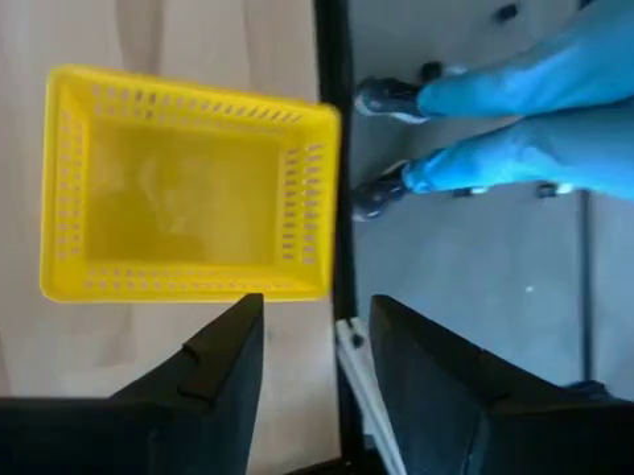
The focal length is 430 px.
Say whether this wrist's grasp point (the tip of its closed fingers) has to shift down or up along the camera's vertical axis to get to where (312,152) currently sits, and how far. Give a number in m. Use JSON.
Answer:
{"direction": "up", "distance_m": 0.073}

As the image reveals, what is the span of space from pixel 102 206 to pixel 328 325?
0.588 ft

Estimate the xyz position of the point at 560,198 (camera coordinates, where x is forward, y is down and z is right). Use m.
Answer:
(1.497, -0.131, 0.817)

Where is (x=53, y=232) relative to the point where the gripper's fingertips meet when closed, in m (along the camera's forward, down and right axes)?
(0.084, -0.022, -0.127)

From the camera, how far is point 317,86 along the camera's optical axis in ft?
1.019

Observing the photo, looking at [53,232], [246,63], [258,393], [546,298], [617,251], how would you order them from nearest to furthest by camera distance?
[258,393], [53,232], [246,63], [546,298], [617,251]

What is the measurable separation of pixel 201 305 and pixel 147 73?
15.3 centimetres

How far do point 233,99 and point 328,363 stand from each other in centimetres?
20.4

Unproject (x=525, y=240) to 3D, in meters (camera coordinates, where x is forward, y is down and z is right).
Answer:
(1.433, 0.011, 0.670)

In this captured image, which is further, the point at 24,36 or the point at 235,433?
the point at 24,36

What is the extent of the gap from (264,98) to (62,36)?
0.413 ft

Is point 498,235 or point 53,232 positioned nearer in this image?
point 53,232

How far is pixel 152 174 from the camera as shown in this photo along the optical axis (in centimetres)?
26.2

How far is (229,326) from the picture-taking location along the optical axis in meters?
0.082

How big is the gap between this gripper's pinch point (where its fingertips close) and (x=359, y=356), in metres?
0.232

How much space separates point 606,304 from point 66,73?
6.143 feet

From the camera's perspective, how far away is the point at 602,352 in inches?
63.85

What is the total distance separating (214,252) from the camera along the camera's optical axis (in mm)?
281

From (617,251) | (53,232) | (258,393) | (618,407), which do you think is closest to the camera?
(618,407)

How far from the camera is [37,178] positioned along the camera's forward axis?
0.776ft

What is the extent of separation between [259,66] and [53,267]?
0.605ft

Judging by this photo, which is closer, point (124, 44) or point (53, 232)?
point (53, 232)

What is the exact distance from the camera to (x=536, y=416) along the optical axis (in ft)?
0.165

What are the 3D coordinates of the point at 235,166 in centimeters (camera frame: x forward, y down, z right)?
(28.5, -4.7, -5.5)

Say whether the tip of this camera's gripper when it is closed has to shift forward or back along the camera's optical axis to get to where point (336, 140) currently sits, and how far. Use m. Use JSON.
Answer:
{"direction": "forward", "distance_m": 0.142}

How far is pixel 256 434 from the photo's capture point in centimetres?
30.4

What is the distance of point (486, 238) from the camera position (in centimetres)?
136.5
